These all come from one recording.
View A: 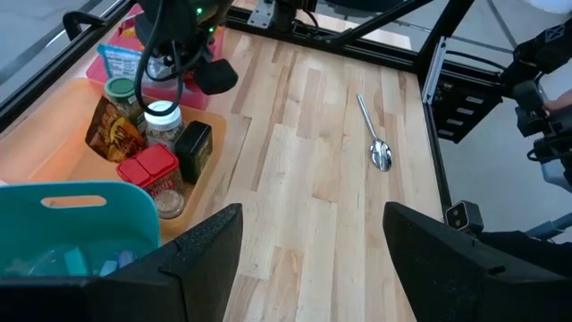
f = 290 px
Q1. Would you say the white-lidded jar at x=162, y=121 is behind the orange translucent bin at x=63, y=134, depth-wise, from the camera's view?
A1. Nope.

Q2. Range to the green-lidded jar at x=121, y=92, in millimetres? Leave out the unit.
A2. 390

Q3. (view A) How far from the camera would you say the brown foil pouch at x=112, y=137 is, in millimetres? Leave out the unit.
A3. 375

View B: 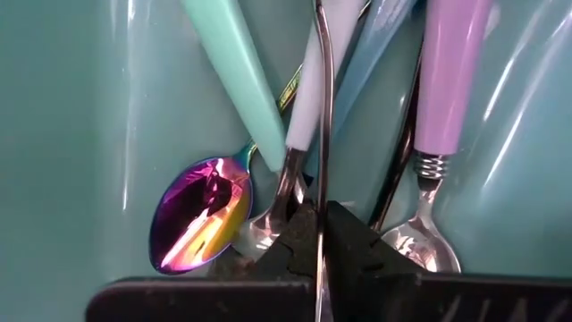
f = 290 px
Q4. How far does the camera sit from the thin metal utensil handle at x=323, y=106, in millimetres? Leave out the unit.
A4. 89

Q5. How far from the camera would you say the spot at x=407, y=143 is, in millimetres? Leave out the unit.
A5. 101

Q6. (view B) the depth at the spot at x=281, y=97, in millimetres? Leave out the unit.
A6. 104

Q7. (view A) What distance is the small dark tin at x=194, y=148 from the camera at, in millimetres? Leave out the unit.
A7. 387

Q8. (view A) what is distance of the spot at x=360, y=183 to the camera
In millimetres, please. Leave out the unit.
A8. 505

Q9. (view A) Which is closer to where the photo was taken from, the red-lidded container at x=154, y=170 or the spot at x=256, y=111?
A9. red-lidded container at x=154, y=170

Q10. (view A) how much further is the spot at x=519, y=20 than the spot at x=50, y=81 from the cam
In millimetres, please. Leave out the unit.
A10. 2805

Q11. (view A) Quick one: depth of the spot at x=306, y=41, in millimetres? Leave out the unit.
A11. 716

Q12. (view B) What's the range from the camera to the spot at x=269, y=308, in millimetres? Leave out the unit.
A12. 36

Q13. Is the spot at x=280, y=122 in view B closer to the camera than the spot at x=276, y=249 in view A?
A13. Yep.

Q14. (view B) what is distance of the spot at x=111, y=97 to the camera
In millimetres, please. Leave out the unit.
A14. 120

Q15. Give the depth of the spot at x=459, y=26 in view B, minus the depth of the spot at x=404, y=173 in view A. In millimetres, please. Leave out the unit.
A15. -457

